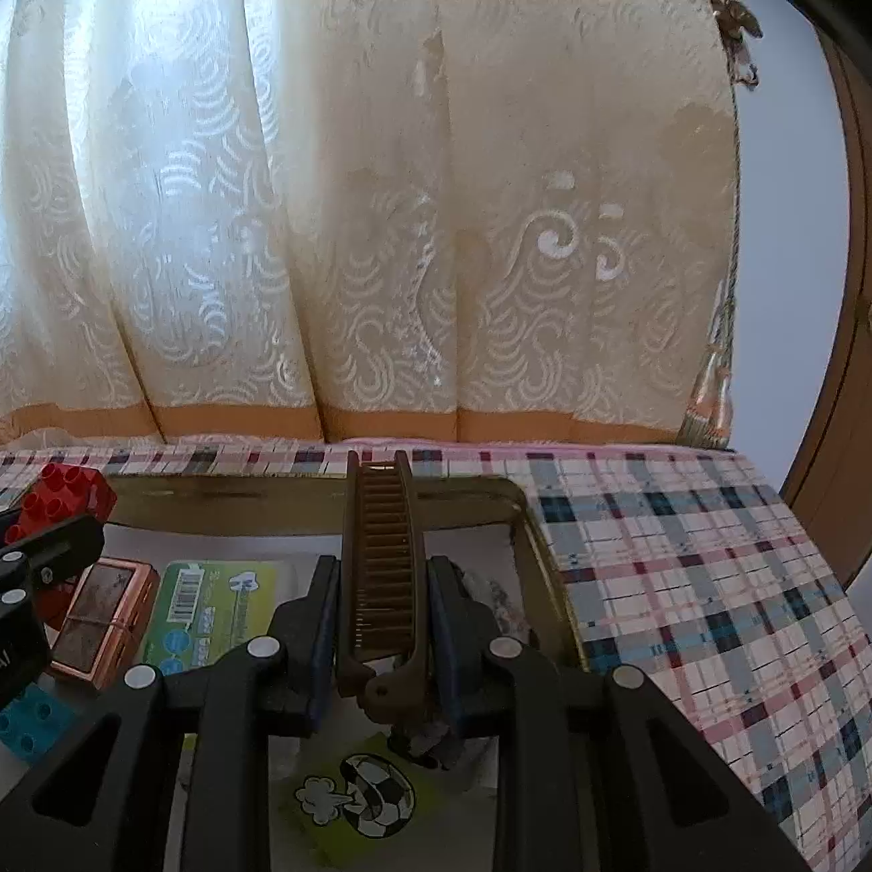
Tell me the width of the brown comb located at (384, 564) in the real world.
23 millimetres.
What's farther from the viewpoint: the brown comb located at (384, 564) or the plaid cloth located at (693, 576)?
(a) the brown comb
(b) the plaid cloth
b
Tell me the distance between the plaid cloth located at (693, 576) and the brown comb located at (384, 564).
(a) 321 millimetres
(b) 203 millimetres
b
